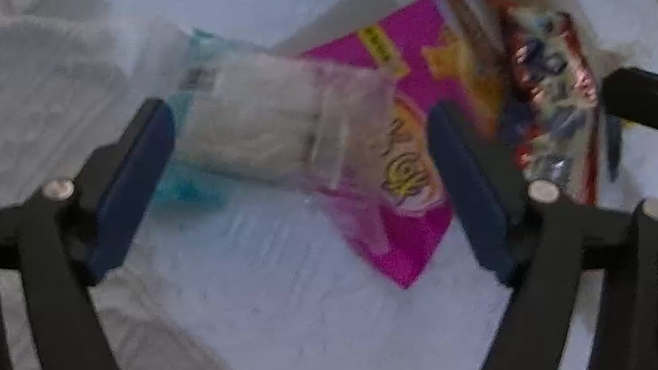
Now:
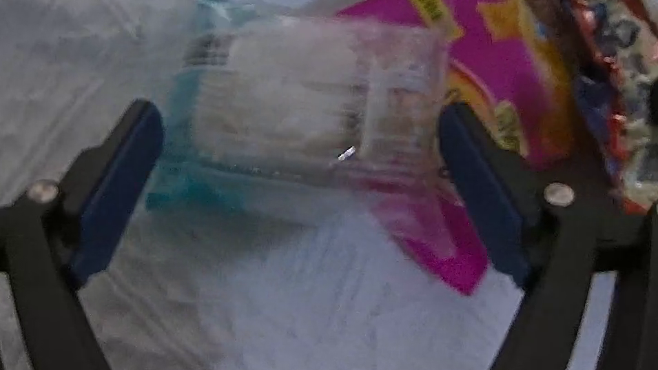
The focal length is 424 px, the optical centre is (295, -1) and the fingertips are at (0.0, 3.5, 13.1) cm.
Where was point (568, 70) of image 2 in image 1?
[501, 103]
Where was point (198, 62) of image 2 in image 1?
[190, 87]
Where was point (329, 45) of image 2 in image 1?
[295, 80]
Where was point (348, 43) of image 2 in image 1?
[311, 78]
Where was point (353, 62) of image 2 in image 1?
[313, 94]
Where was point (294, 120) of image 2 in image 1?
[265, 138]
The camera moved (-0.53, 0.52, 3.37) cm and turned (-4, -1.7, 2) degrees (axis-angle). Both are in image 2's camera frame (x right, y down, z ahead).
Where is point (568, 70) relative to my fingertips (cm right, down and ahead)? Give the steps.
Match in image 1: (501, 103)
Lens distortion: too large to triangulate
Depth by eye ≈ 14.0 cm
Right of the camera ≈ 10.7 cm
Down from the camera ≈ 2.8 cm
Offset = (right, down, depth) − fingertips = (10.7, 2.8, 14.0) − (0.0, 3.5, 13.1) = (10.7, -0.7, 0.9) cm
Between the fingers? no
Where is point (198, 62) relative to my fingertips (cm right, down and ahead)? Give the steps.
Match in image 1: (190, 87)
Lens distortion: small
Corrected for the turn = (190, 87) rotated by (4, 1.7, -2) degrees = (207, 59)
Shift in x = 207 − 198 = 9 px, too small to triangulate
Depth by eye ≈ 11.5 cm
Right of the camera = (x − centre x) × depth ÷ focal length = (198 − 295) × 11.5 ÷ 424 = -2.6 cm
Down from the camera = (y − centre y) × depth ÷ focal length = (62 − (-1)) × 11.5 ÷ 424 = 1.7 cm
Offset = (right, down, depth) − fingertips = (-2.6, 1.7, 11.5) − (0.0, 3.5, 13.1) = (-2.6, -1.8, -1.6) cm
Between the fingers? no
